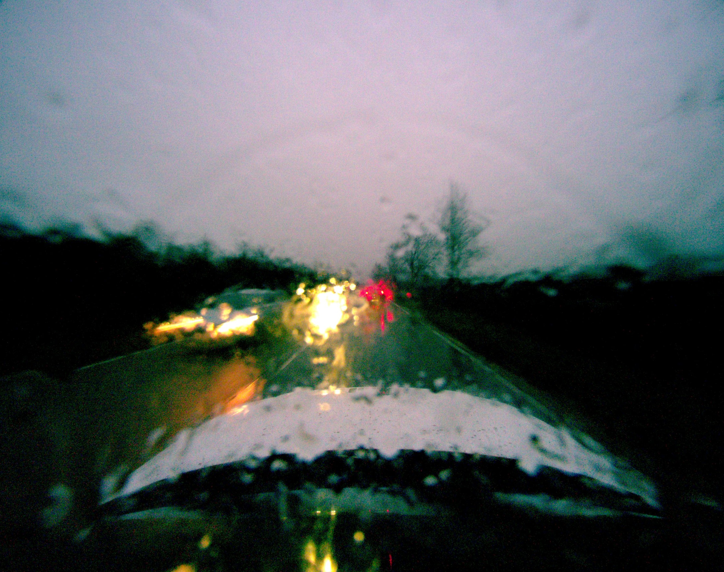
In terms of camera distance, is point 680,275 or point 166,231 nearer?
point 680,275

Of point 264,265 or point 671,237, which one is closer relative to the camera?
point 671,237

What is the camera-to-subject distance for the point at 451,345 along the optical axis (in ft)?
23.4

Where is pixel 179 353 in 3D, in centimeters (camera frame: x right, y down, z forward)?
(-441, 161, 638)

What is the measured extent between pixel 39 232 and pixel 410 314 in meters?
15.2

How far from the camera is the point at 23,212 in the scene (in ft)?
27.7

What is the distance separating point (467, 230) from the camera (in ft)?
61.2

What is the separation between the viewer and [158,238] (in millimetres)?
13228

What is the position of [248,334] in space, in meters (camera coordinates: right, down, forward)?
(-3.29, 1.37, 7.52)

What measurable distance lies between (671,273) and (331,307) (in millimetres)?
24480

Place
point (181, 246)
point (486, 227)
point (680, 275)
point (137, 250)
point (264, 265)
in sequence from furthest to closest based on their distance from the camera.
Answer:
1. point (264, 265)
2. point (486, 227)
3. point (181, 246)
4. point (137, 250)
5. point (680, 275)

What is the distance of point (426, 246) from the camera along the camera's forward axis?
33312mm

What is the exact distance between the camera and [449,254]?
19.4 meters

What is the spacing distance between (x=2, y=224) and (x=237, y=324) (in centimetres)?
792

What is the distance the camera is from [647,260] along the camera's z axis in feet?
19.7

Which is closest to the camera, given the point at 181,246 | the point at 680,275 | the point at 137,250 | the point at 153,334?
the point at 680,275

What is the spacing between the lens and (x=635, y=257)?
6.12m

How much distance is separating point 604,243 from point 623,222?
0.59 metres

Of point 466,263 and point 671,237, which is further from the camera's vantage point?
point 466,263

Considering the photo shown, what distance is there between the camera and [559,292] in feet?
28.2

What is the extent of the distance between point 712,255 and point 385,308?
1507 centimetres

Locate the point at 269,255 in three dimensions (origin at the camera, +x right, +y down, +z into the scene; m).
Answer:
(-12.03, -3.44, 33.39)

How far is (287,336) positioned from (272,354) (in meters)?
2.05
